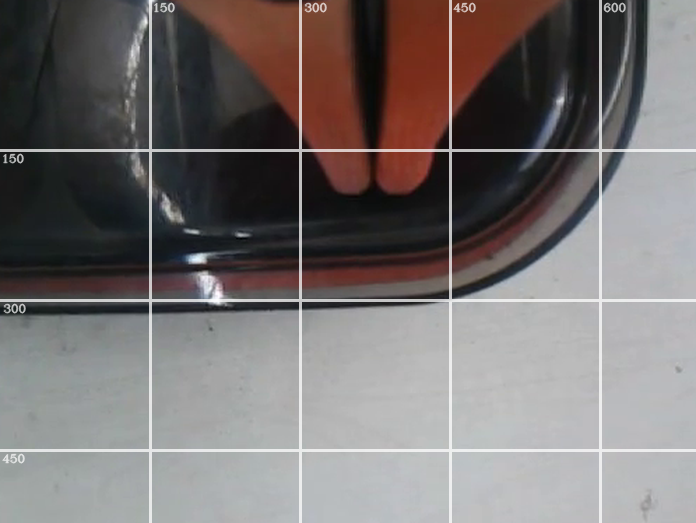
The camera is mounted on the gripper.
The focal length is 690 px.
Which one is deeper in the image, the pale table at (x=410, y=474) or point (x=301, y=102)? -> The pale table at (x=410, y=474).
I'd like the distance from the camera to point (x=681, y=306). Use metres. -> About 0.153 m.
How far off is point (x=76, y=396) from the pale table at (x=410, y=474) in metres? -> About 0.092 m.
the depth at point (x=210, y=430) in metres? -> About 0.179 m.
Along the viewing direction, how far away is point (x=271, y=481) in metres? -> About 0.174 m.
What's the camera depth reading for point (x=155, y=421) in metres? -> About 0.183 m.
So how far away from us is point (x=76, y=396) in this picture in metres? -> About 0.188 m.
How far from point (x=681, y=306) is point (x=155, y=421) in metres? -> About 0.134 m.
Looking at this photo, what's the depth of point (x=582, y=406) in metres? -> About 0.157 m.
